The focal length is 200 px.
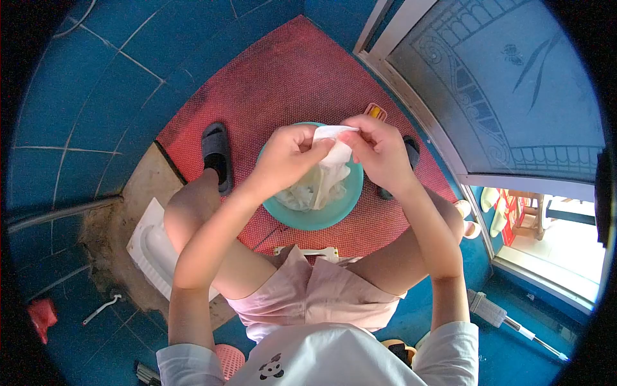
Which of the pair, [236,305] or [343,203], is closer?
[236,305]

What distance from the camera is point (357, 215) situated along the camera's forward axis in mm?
759

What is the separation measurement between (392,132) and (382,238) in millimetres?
669

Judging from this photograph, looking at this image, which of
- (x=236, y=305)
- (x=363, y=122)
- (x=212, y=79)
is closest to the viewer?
(x=363, y=122)

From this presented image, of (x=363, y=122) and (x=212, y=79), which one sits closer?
(x=363, y=122)

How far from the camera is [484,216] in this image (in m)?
0.742

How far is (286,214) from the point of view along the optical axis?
2.088 ft

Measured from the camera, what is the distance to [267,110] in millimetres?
678

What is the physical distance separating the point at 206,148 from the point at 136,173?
1.237ft

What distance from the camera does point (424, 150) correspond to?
71.1cm

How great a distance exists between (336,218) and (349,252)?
249 millimetres

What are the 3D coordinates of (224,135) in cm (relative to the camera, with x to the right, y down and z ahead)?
(-31.4, -23.2, 67.0)

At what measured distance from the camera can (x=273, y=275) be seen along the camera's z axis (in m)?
0.434

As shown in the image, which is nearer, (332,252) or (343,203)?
(343,203)

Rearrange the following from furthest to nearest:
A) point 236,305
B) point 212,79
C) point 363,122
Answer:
point 212,79
point 236,305
point 363,122

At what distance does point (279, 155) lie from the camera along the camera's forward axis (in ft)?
0.692

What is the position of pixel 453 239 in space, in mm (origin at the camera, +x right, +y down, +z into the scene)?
(221, 64, 237)

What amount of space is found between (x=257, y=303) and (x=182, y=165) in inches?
22.75

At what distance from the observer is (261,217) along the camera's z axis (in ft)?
2.373

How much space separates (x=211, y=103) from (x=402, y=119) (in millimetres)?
768

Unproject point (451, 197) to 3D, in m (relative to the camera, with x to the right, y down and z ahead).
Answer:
(0.672, 0.000, 0.748)

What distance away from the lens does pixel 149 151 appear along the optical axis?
24.30 inches

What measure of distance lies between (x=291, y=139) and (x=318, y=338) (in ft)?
0.783
